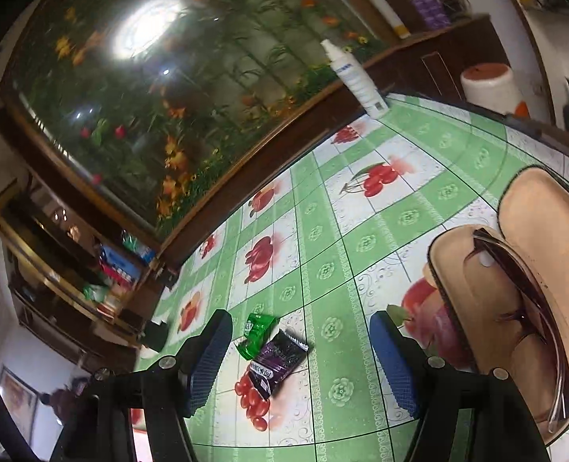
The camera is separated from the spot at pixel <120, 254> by 142 cm.
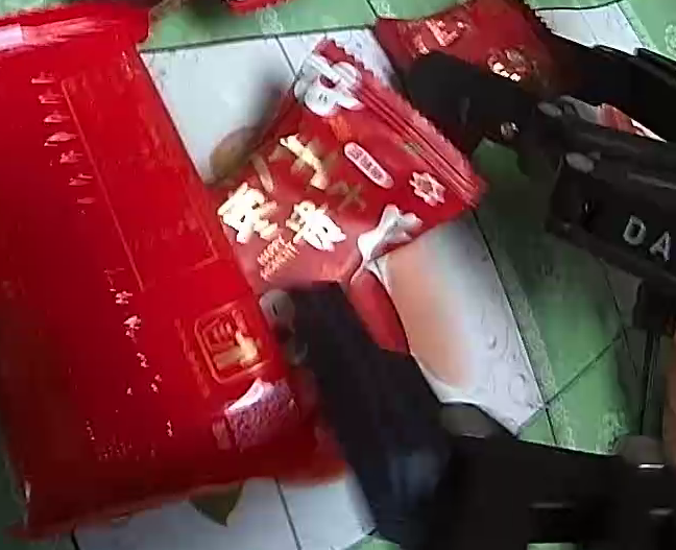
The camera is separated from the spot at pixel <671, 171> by 14 cm.
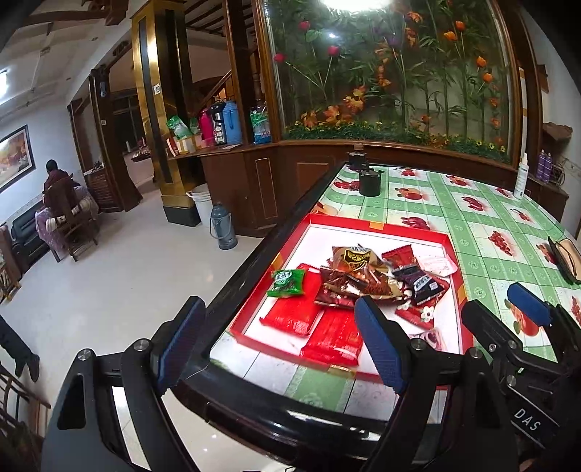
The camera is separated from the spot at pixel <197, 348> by 22 cm.
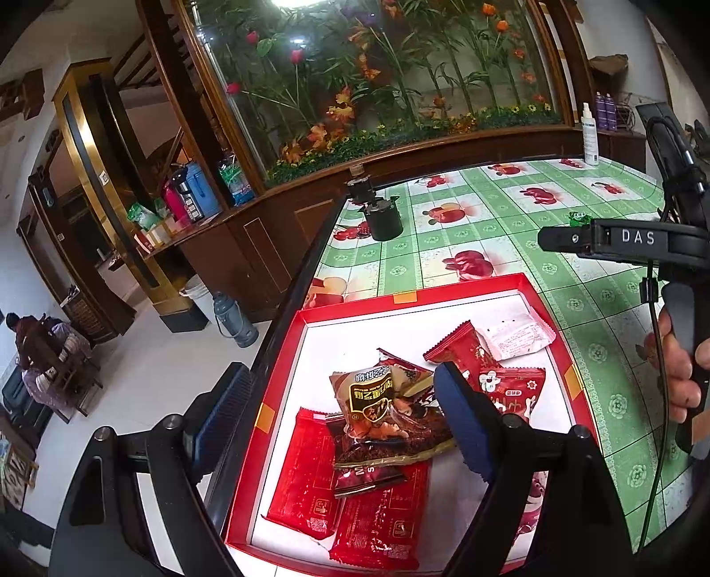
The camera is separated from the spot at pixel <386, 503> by 13 cm.
